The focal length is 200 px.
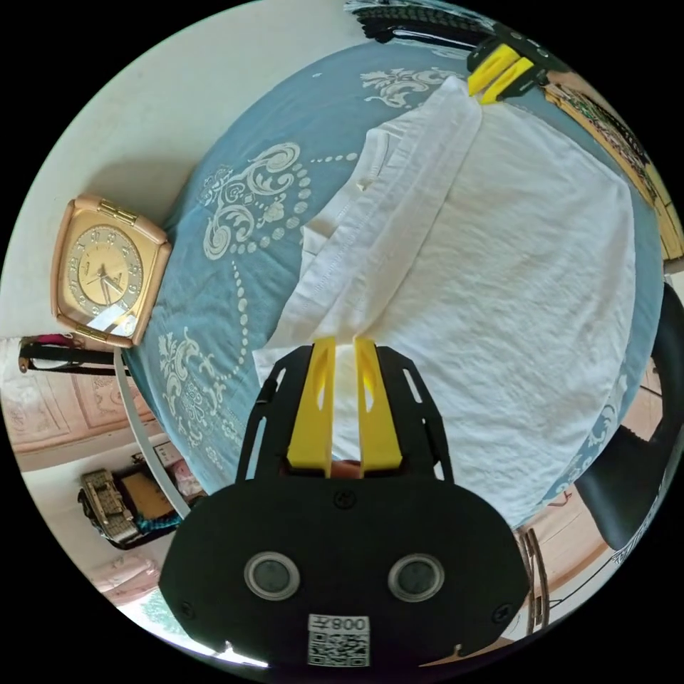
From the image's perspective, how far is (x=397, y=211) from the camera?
24.1cm

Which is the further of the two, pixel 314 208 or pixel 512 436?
pixel 314 208

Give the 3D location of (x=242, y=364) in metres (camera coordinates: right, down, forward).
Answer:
(-0.203, 0.032, 0.370)

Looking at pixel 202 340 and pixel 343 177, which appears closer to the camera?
pixel 343 177

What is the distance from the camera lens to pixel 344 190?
0.262 m

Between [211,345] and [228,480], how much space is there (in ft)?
1.248

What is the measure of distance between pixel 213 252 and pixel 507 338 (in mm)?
596

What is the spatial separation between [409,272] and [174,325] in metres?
0.631

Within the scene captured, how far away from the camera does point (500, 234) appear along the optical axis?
0.647 ft

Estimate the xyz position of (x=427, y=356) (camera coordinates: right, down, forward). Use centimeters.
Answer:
(10.7, 1.1, 24.2)

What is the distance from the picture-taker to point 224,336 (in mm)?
385

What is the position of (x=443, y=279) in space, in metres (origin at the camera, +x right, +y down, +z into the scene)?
(0.129, -0.089, 0.232)

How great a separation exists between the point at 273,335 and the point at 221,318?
0.168 m

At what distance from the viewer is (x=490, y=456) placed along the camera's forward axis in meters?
0.212

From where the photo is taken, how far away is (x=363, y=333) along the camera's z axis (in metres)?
0.263

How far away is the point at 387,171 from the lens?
0.236 meters

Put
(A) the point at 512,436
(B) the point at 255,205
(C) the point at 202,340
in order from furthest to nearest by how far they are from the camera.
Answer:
(C) the point at 202,340 > (B) the point at 255,205 > (A) the point at 512,436

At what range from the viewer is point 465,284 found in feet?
0.731

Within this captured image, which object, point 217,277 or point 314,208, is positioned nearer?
point 314,208

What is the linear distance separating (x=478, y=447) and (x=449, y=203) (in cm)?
34.4

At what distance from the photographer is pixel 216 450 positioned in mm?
435

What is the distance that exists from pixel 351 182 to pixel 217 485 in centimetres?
83.1

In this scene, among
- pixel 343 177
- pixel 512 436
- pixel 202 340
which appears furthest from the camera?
pixel 202 340
